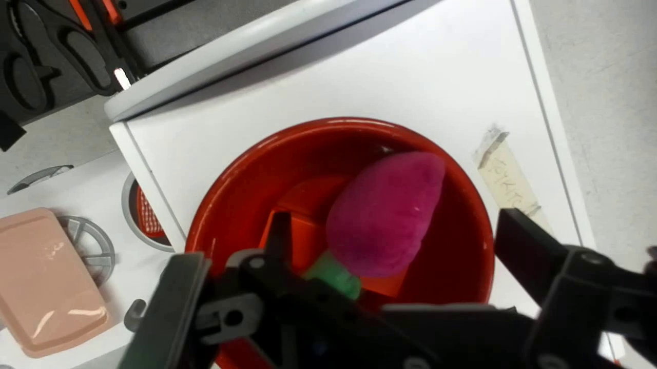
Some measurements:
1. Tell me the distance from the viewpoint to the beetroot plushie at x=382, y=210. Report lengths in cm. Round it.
18cm
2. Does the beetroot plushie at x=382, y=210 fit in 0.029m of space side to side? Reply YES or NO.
NO
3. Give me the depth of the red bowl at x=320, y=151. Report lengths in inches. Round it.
8in
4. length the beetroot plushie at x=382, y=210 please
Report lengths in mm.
67mm
